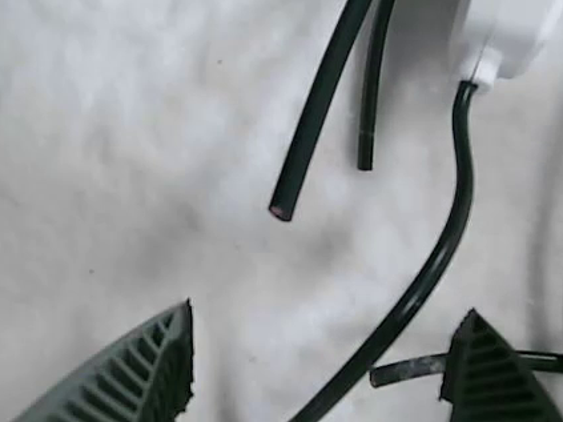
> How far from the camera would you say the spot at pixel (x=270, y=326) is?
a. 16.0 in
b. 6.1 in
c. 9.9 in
b
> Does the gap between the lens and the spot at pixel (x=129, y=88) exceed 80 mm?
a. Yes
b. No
a
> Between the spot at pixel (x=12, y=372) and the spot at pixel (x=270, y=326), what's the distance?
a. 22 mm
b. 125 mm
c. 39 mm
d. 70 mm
d
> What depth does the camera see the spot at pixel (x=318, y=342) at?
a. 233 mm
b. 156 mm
b
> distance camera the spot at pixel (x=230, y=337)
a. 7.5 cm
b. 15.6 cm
b
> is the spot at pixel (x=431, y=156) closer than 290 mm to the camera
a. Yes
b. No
a
